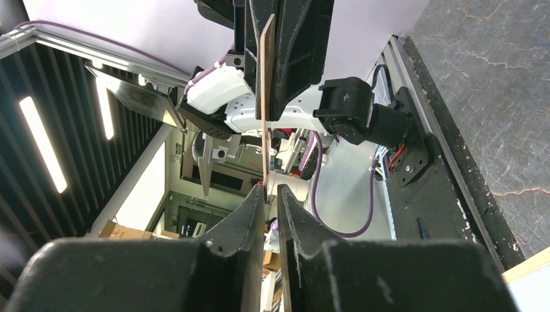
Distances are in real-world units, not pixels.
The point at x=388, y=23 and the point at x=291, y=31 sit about 580 mm from each other.
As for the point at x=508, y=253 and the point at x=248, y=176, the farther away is the point at x=248, y=176.
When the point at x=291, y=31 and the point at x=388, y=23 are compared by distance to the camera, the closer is the point at x=291, y=31.
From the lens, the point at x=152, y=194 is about 4402 mm away.
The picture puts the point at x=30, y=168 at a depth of 2839 mm.
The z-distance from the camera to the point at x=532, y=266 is 217 mm.
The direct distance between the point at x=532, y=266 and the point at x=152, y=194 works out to 4712 mm.
